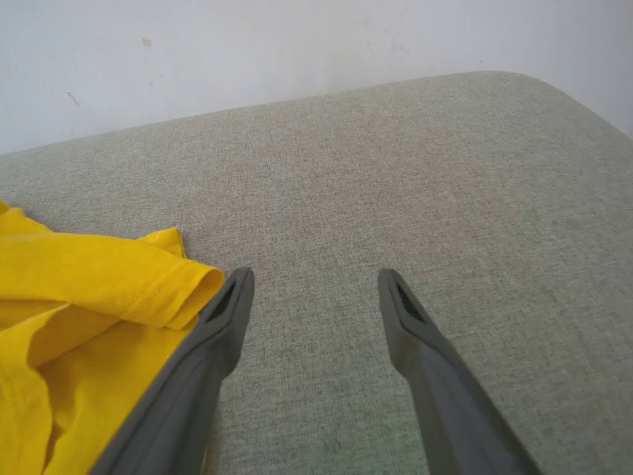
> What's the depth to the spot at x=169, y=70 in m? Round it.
0.41
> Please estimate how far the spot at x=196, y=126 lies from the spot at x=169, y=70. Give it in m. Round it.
0.16
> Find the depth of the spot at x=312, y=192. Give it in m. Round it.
0.21
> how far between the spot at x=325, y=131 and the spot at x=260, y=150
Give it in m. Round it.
0.06
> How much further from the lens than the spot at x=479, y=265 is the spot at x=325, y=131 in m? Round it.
0.10
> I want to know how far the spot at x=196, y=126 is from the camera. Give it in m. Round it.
0.31
